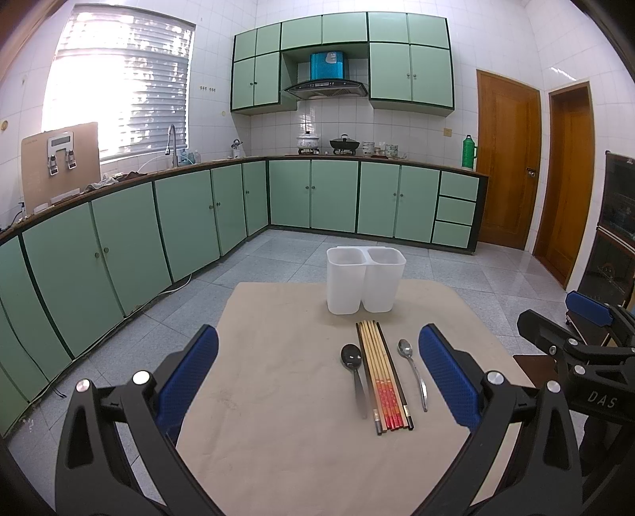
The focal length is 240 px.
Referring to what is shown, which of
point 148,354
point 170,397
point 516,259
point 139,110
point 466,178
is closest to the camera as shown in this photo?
point 170,397

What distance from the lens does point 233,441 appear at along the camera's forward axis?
239mm

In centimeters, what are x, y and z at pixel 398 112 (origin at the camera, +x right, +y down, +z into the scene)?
(84.9, -158.7, 218.6)

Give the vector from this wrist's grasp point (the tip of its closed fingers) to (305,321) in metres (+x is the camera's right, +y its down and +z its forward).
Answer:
(-0.028, 0.087, 0.344)

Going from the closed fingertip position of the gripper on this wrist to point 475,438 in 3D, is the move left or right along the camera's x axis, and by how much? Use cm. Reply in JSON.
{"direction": "right", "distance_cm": 4.2}

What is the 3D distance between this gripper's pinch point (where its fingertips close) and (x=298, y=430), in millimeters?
234

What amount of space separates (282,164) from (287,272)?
1181mm

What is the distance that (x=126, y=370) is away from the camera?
794mm

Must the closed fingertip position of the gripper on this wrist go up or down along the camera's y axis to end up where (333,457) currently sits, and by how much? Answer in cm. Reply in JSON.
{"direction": "down", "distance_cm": 20.7}

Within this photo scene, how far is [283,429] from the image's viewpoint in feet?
0.869

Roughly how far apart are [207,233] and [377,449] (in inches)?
68.15

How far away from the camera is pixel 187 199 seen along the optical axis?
1.412 metres

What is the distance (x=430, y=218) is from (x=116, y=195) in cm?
236.2

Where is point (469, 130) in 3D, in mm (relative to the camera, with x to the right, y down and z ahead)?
(1620, -1400, 1998)

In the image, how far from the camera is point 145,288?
119.3 cm

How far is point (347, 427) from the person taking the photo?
10.59 inches

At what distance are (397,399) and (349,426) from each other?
82mm

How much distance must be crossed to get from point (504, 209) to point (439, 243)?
1.101 metres

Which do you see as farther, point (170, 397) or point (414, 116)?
point (414, 116)

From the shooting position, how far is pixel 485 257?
2.002 metres

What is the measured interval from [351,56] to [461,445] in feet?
9.965

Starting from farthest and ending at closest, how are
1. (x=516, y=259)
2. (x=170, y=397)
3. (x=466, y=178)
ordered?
1. (x=516, y=259)
2. (x=466, y=178)
3. (x=170, y=397)

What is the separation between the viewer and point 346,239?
234.7cm

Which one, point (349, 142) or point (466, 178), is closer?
point (466, 178)

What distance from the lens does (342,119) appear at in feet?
7.872

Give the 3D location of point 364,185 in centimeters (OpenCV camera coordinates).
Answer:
(41.4, -68.4, 212.6)

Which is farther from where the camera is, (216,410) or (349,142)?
(349,142)
